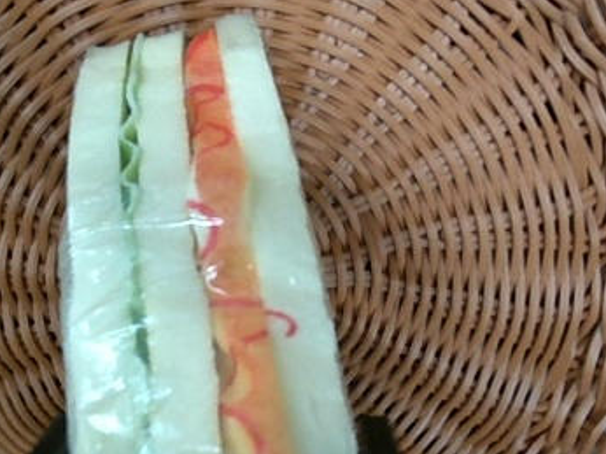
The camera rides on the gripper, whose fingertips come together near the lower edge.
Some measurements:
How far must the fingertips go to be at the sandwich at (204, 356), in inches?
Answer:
My estimate: 2 inches.
